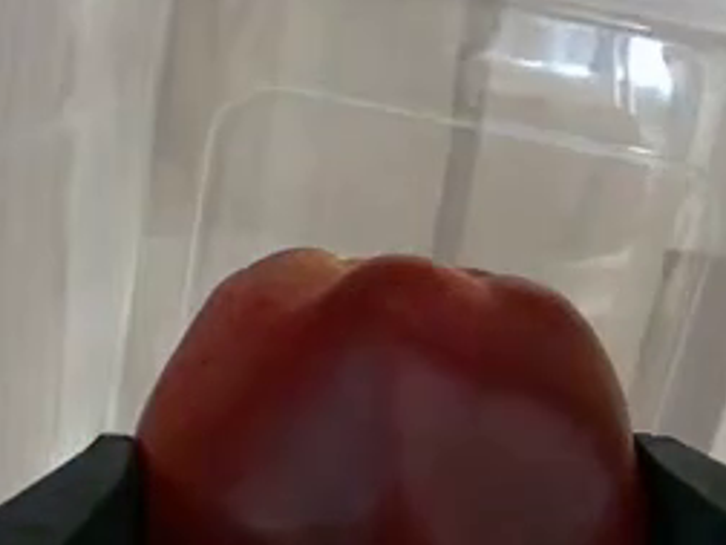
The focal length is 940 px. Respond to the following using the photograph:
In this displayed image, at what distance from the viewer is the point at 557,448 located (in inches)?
3.67

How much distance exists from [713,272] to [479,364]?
13.2 centimetres

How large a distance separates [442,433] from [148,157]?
0.431ft

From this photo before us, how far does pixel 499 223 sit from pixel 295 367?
120 millimetres

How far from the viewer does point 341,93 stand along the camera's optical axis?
0.199 meters

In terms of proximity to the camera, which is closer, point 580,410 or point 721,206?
point 580,410

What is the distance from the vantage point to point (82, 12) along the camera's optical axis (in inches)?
7.66

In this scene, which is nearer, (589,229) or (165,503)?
(165,503)

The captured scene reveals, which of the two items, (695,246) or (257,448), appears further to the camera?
(695,246)

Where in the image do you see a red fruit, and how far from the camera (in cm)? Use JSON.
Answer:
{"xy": [387, 537], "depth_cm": 8.7}

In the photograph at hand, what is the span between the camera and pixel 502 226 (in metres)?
0.206

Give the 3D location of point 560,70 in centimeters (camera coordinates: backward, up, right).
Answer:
(-19.7, 4.1, 4.0)

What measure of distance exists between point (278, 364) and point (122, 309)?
126 millimetres

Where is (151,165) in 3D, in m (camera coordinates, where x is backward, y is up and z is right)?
(-0.203, 0.023, -0.047)

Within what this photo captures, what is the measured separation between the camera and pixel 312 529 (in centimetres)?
8.8

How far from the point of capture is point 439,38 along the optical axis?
0.643 ft

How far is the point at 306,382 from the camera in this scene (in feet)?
0.302

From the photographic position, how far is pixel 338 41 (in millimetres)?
196
